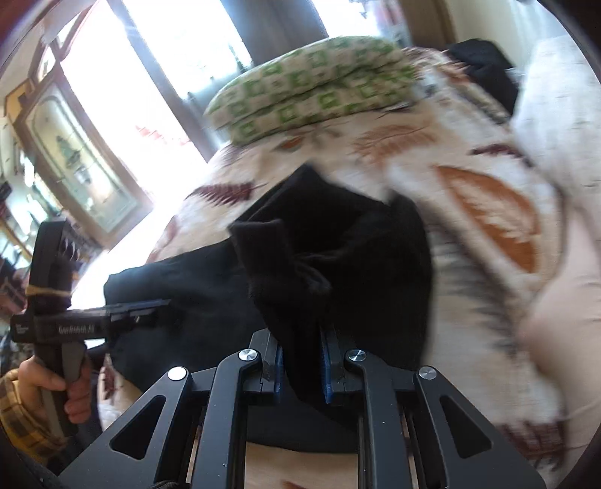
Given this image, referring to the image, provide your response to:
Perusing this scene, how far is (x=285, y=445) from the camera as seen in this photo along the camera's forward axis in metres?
0.127

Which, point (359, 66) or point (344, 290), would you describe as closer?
point (344, 290)

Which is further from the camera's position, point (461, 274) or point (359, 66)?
point (359, 66)

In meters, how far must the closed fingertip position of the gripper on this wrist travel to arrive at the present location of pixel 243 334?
0.093

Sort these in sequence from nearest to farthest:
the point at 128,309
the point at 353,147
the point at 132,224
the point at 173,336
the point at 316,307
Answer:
1. the point at 316,307
2. the point at 128,309
3. the point at 173,336
4. the point at 353,147
5. the point at 132,224

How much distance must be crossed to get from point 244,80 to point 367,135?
0.272m

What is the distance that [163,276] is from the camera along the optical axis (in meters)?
0.259

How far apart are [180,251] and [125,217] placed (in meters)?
2.043

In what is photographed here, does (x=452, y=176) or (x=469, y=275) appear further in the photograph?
(x=452, y=176)

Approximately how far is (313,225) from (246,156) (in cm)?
37.2

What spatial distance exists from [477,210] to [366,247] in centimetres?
17.4

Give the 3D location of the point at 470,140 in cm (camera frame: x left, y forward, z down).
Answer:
(-26.1, 25.0, -16.8)

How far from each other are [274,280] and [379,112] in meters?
0.455

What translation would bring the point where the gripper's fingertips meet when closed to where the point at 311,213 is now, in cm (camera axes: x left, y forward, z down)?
(-0.6, 0.0, -5.7)

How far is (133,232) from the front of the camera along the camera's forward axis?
5.680 feet

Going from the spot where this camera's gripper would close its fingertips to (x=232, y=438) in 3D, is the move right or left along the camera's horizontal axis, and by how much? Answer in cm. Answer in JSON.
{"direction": "left", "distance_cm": 1.7}

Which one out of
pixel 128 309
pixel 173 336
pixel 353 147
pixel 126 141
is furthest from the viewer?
pixel 126 141

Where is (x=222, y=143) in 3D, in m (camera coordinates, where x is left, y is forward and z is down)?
(0.484, 1.293, -0.677)

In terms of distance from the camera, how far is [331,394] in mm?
63

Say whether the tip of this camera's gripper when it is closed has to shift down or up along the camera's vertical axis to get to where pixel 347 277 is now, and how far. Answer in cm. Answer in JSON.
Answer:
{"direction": "up", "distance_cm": 2.3}

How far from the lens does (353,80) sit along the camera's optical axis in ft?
1.230

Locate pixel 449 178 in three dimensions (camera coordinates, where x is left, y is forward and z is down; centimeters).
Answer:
(-18.1, 22.5, -8.7)

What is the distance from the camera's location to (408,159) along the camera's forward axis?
27.0 cm

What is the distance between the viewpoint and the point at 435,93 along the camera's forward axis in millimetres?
336

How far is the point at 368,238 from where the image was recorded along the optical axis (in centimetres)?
11.4

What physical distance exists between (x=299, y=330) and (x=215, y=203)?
34.0 centimetres

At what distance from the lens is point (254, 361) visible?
74mm
